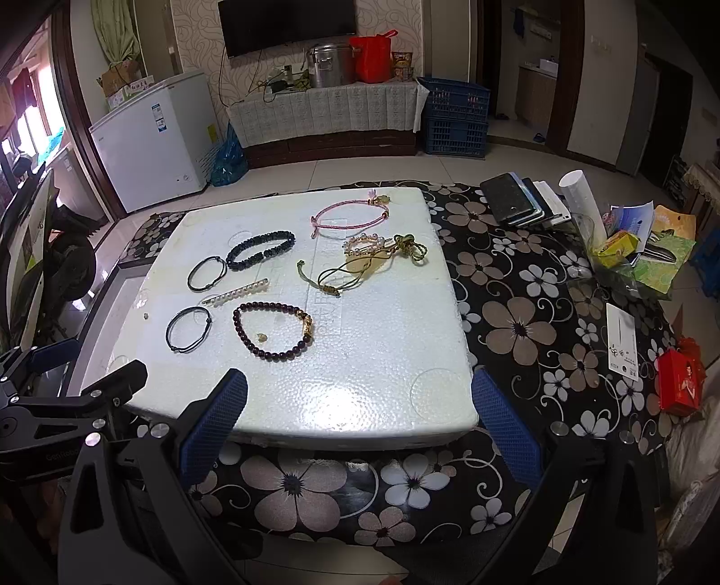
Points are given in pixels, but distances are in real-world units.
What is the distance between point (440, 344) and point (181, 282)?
0.259 meters

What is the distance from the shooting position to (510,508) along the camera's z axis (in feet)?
0.558

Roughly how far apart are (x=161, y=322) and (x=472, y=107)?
1840mm

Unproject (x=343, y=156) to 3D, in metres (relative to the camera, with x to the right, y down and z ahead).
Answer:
(-0.079, -0.874, 1.585)

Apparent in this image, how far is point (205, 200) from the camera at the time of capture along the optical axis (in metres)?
1.464

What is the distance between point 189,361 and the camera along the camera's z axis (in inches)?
7.63

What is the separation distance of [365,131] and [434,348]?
162.1 cm

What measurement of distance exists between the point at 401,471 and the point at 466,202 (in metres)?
0.450

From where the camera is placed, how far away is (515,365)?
26.6 centimetres

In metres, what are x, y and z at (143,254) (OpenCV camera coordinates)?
(-0.455, -0.089, 0.459)

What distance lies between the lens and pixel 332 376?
0.595 feet

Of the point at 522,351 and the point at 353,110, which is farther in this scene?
the point at 353,110

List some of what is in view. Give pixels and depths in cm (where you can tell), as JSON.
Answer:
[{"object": "black beaded bracelet", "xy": [261, 250]}, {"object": "white tube", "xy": [580, 194], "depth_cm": 29.1}, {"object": "red box", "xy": [679, 383]}, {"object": "white foam board", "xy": [383, 360], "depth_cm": 18.7}, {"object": "dark red beaded bracelet", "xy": [272, 330]}, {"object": "white freezer", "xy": [153, 140], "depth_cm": 115.4}]

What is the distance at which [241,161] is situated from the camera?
5.240ft

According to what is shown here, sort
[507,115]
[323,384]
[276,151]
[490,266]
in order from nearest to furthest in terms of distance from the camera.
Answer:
[323,384] < [490,266] < [276,151] < [507,115]

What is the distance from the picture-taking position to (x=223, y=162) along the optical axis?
1548 millimetres

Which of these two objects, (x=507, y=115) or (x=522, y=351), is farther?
(x=507, y=115)

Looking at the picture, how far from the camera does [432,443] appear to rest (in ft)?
0.620
